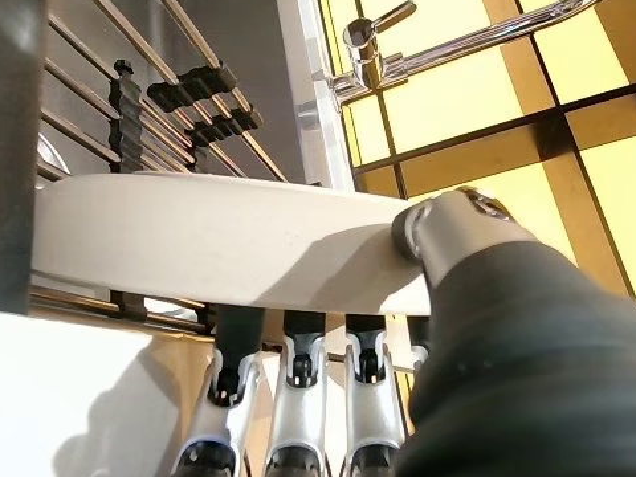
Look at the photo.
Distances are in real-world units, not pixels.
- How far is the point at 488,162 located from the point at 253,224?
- 562 millimetres
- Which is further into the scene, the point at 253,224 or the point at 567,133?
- the point at 567,133
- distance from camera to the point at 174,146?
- 327 millimetres
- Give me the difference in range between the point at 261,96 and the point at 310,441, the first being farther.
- 436 millimetres
